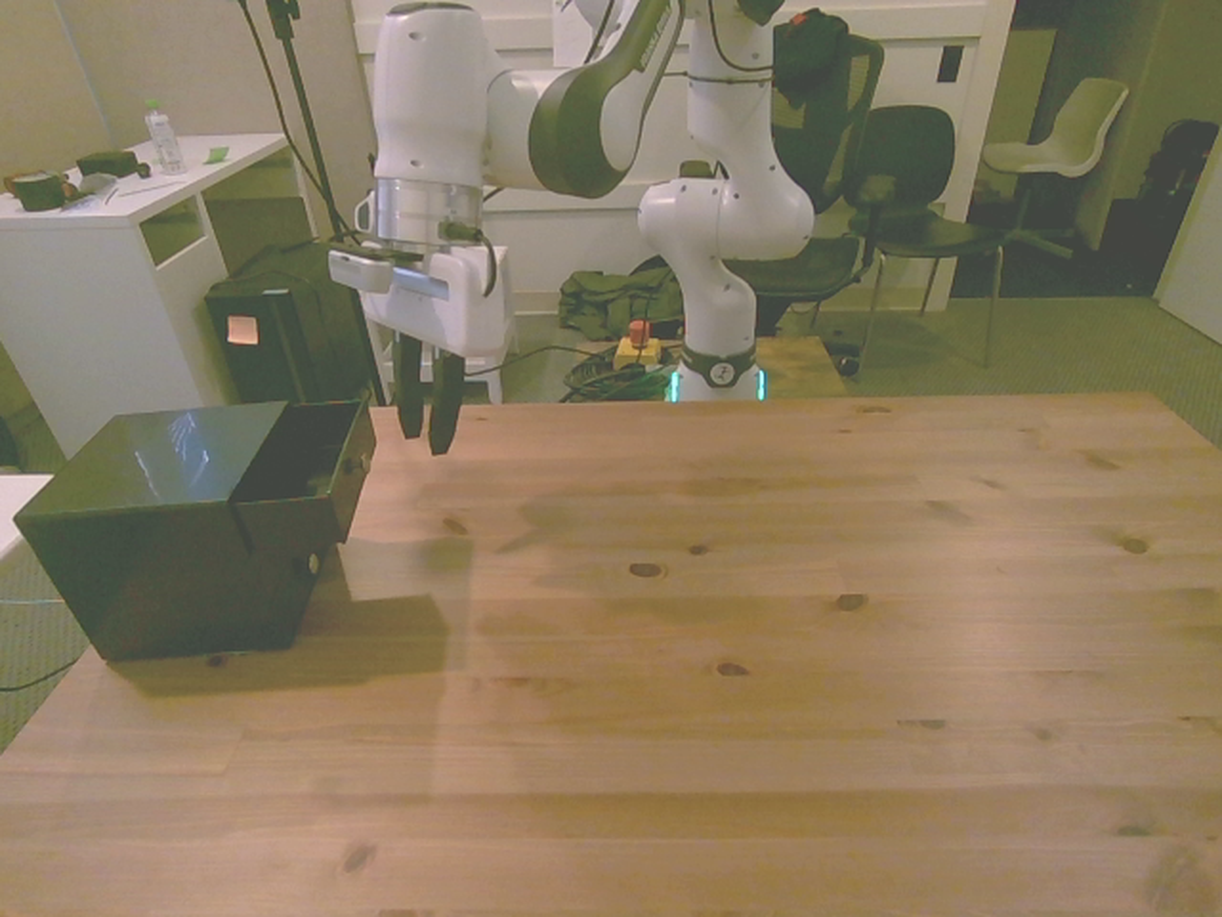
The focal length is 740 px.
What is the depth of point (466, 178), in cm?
58.1
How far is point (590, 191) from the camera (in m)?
0.611
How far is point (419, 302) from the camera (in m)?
0.607
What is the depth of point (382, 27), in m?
0.549
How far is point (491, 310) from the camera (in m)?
0.564
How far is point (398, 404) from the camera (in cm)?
68.1
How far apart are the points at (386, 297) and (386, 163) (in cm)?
12.2
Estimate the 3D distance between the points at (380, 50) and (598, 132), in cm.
17.0
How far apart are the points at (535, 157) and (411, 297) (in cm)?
15.1
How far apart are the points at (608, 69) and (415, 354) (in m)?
0.289
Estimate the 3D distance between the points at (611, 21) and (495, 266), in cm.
31.6
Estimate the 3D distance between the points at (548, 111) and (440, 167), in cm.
9.4
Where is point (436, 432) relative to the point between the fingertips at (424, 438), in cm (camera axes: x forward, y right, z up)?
-4.0, 2.0, 0.4
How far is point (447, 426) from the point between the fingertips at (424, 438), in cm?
4.7
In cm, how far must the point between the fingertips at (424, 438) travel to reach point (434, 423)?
5.0
